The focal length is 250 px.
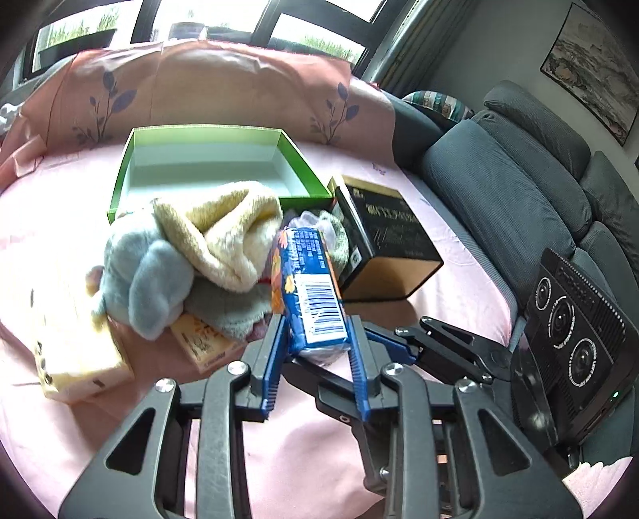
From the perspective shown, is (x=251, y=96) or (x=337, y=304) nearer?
(x=337, y=304)

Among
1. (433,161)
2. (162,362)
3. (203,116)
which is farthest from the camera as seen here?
(433,161)

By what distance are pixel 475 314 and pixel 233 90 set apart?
699mm

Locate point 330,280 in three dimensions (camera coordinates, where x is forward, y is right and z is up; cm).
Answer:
(11.8, 0.5, -0.9)

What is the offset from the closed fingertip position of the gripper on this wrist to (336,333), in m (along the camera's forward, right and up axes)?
(-0.029, 0.007, 0.004)

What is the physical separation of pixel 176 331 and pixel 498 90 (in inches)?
53.42

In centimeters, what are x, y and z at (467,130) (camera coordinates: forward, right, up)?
(73.9, 58.0, 51.6)

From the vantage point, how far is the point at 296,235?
0.132 m

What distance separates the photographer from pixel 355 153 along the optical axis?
65.6cm

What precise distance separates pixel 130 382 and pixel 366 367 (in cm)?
20.3

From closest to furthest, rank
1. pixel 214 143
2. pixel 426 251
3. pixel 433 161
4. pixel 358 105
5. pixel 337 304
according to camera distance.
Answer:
pixel 337 304 → pixel 426 251 → pixel 214 143 → pixel 358 105 → pixel 433 161

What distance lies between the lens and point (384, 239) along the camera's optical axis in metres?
0.254

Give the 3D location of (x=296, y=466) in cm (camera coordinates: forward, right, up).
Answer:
(15.4, -2.1, -17.5)

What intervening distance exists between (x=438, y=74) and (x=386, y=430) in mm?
1645

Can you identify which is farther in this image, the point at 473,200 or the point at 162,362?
the point at 473,200

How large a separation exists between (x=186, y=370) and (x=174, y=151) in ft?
1.096

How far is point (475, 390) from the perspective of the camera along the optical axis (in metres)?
0.061

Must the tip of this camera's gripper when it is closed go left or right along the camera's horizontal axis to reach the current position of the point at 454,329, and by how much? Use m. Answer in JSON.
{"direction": "right", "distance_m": 0.096}

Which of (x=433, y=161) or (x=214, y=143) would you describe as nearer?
(x=214, y=143)

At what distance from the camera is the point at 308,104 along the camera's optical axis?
0.532 metres

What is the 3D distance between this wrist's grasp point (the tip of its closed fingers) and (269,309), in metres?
0.082

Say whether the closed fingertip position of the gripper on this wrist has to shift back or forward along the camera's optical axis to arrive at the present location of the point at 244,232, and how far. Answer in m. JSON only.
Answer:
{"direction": "forward", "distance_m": 0.054}

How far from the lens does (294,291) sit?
0.367 feet

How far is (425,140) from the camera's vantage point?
817 mm

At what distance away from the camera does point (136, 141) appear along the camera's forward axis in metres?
0.266

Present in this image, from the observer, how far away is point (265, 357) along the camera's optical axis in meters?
0.083

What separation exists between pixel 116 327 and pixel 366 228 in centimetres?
27.6
